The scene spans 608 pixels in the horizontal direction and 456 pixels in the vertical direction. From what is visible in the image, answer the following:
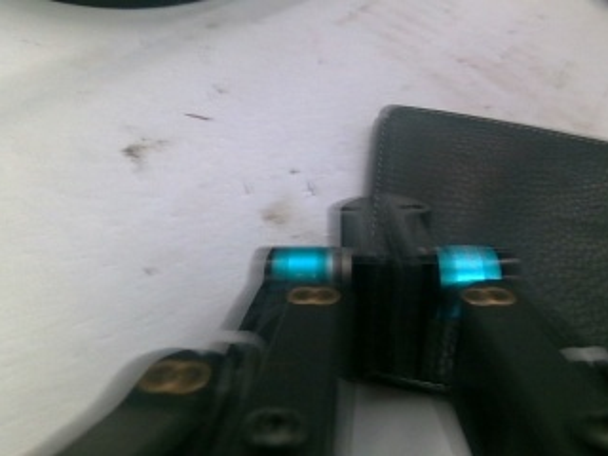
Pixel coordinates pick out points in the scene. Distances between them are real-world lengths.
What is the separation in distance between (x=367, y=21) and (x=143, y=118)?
0.386 feet

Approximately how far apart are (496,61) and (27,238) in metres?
0.20

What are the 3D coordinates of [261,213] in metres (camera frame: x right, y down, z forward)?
(-0.013, -0.004, 0.132)

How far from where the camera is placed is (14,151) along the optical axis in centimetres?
13.5

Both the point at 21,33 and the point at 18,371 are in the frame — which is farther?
the point at 21,33

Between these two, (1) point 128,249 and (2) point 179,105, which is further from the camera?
(2) point 179,105

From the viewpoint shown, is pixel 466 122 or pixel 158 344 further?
pixel 466 122

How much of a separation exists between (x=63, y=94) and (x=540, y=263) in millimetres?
168

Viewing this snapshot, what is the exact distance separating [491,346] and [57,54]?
0.580 ft

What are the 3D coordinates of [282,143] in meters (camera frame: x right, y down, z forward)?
(-0.007, -0.030, 0.149)

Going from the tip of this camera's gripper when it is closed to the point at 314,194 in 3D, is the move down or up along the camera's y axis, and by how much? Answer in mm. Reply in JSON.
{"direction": "up", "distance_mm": 19}

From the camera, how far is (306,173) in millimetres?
143

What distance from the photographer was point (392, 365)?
0.09 meters

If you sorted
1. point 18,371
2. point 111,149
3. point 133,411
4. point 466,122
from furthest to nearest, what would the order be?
point 466,122 → point 111,149 → point 18,371 → point 133,411

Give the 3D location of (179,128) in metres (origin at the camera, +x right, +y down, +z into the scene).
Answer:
(-0.043, -0.035, 0.148)

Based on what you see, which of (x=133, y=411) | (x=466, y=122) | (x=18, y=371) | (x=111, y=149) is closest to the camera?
(x=133, y=411)

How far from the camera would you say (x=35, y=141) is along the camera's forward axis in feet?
0.45

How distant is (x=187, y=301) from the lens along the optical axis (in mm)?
115

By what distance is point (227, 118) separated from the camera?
15.3cm

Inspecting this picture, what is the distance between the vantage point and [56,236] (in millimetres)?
121

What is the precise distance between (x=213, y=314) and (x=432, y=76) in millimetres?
140

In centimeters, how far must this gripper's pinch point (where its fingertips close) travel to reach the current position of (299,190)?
3.9

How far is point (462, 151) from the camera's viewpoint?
0.15m

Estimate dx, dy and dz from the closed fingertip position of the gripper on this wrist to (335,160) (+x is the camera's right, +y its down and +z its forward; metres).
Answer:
(-0.008, -0.032, 0.036)

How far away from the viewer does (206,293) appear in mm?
116

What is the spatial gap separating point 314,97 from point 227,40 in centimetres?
4.7

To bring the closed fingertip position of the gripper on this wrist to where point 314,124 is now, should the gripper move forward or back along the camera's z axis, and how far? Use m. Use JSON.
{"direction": "forward", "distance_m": 0.044}
